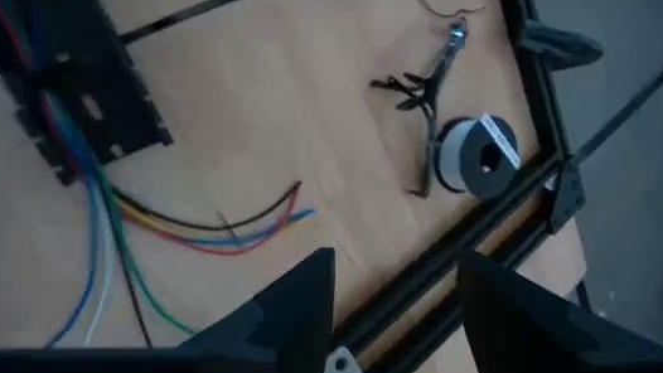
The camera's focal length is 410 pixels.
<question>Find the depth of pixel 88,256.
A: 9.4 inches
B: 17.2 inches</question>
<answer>A</answer>
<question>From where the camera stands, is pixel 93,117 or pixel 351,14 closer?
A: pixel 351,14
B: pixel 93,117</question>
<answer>B</answer>
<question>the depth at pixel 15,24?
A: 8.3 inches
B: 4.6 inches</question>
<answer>A</answer>
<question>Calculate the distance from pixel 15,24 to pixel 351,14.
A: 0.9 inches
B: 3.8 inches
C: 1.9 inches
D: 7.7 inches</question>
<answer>D</answer>
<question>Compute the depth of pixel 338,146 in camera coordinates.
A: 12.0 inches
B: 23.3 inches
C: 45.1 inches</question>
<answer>A</answer>
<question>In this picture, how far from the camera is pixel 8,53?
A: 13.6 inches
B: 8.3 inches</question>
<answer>B</answer>
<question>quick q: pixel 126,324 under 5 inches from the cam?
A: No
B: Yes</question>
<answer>A</answer>
